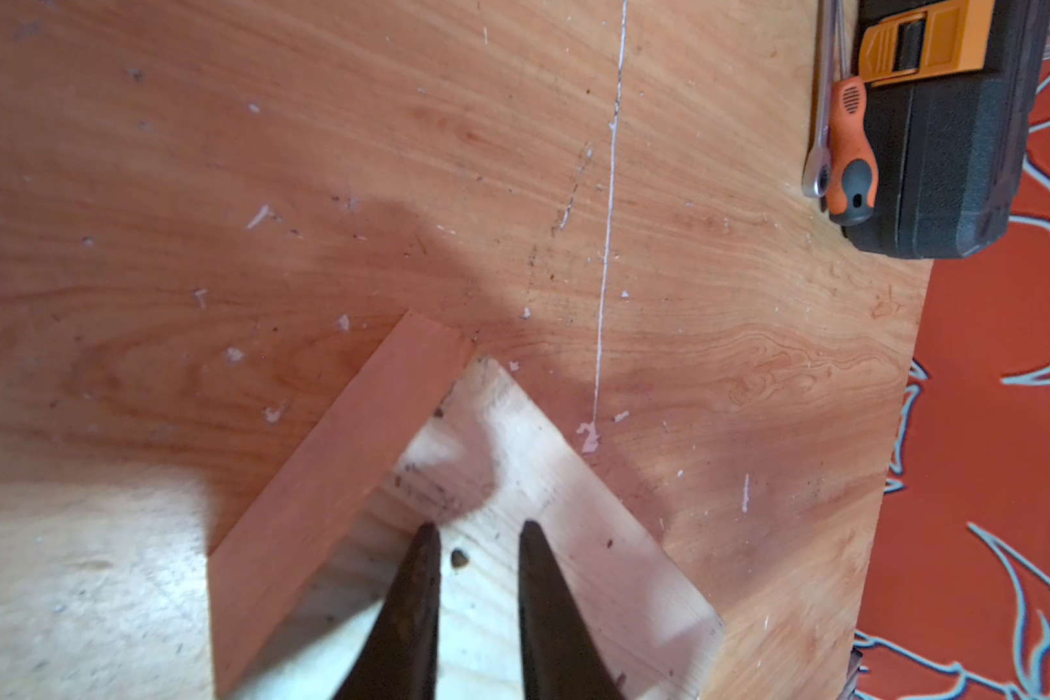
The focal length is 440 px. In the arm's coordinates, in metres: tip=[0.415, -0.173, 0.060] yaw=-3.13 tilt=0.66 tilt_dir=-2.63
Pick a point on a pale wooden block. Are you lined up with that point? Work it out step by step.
Pale wooden block: pixel (554, 454)
Going straight down, the gripper lands at: (464, 532)
Offset right in the picture ≈ 0.026 m
Offset up in the picture ≈ 0.011 m
Picture right, in the arm's axes = (cos(yaw), sin(yaw)) = (cos(-3.13), sin(-3.13)) = (-1.000, -0.012)
Picture up, in the arm's axes = (-sin(yaw), cos(yaw)) = (0.012, -1.000)
Move = offset right × picture right + offset up × picture up = 0.026 × (-1.000, -0.012) + 0.011 × (0.012, -1.000) = (-0.026, -0.011) m
New position = tip + move = (0.415, -0.173) + (-0.026, -0.011) = (0.389, -0.184) m
Distance to move = √((-0.026)² + (-0.011)²) = 0.028 m
Lined up (within 0.02 m)? 0.028 ≥ 0.02, so no
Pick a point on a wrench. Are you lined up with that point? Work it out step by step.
Wrench: pixel (826, 59)
Going straight down, the gripper lands at: (464, 532)
Offset right in the picture ≈ 0.278 m
Offset up in the picture ≈ 0.153 m
Picture right, in the arm's axes = (cos(yaw), sin(yaw)) = (cos(-3.13), sin(-3.13)) = (-1.000, -0.012)
Picture up, in the arm's axes = (-sin(yaw), cos(yaw)) = (0.012, -1.000)
Move = offset right × picture right + offset up × picture up = 0.278 × (-1.000, -0.012) + 0.153 × (0.012, -1.000) = (-0.276, -0.156) m
New position = tip + move = (0.415, -0.173) + (-0.276, -0.156) = (0.139, -0.329) m
Distance to move = √((-0.276)² + (-0.156)²) = 0.317 m
Lined up (within 0.02 m)? 0.317 ≥ 0.02, so no
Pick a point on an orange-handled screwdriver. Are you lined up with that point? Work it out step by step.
Orange-handled screwdriver: pixel (849, 146)
Going straight down, the gripper lands at: (464, 532)
Offset right in the picture ≈ 0.296 m
Offset up in the picture ≈ 0.107 m
Picture right, in the arm's axes = (cos(yaw), sin(yaw)) = (cos(-3.13), sin(-3.13)) = (-1.000, -0.012)
Picture up, in the arm's axes = (-sin(yaw), cos(yaw)) = (0.012, -1.000)
Move = offset right × picture right + offset up × picture up = 0.296 × (-1.000, -0.012) + 0.107 × (0.012, -1.000) = (-0.295, -0.111) m
New position = tip + move = (0.415, -0.173) + (-0.295, -0.111) = (0.120, -0.284) m
Distance to move = √((-0.295)² + (-0.111)²) = 0.315 m
Lined up (within 0.02 m)? 0.315 ≥ 0.02, so no
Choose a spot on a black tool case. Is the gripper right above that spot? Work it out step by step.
Black tool case: pixel (936, 125)
Going straight down, the gripper lands at: (464, 532)
Offset right in the picture ≈ 0.338 m
Offset up in the picture ≈ 0.118 m
Picture right, in the arm's axes = (cos(yaw), sin(yaw)) = (cos(-3.13), sin(-3.13)) = (-1.000, -0.012)
Picture up, in the arm's axes = (-sin(yaw), cos(yaw)) = (0.012, -1.000)
Move = offset right × picture right + offset up × picture up = 0.338 × (-1.000, -0.012) + 0.118 × (0.012, -1.000) = (-0.337, -0.122) m
New position = tip + move = (0.415, -0.173) + (-0.337, -0.122) = (0.078, -0.295) m
Distance to move = √((-0.337)² + (-0.122)²) = 0.358 m
Lined up (within 0.02 m)? 0.358 ≥ 0.02, so no
